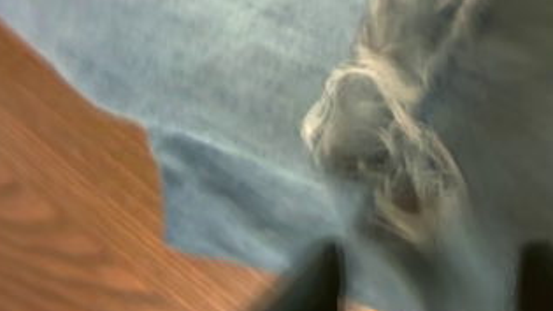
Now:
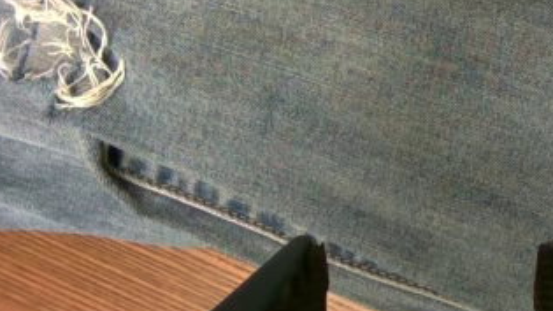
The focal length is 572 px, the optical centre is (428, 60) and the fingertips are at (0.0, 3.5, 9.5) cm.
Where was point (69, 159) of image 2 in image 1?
[325, 213]
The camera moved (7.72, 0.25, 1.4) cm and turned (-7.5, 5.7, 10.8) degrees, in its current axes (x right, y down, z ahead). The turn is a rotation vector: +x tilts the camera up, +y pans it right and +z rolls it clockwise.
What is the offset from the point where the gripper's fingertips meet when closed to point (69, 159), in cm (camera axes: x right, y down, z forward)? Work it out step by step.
Same point in image 1: (325, 213)
Lens distortion: small
Corrected for the turn = (325, 213) rotated by (7.5, -5.7, -10.8) degrees = (293, 159)
Shift in x = 293 - 69 = 224 px
Pixels from centre = 293 - 428 = -135 px
Depth = (focal length * move right - pixels from centre * move ahead) / shift = (572 * 7.72 - (-135) * 1.4) / 224 = (4415.84 - (-189)) / 224 = 4604.84 / 224 = 20.6 cm
Right of the camera ~ -13.1 cm
Down from the camera ~ 3.6 cm
Offset = (right, down, depth) - fingertips = (-13.1, 3.6, 20.6) - (0.0, 3.5, 9.5) = (-13.1, 0.1, 11.1) cm
Between the fingers? no
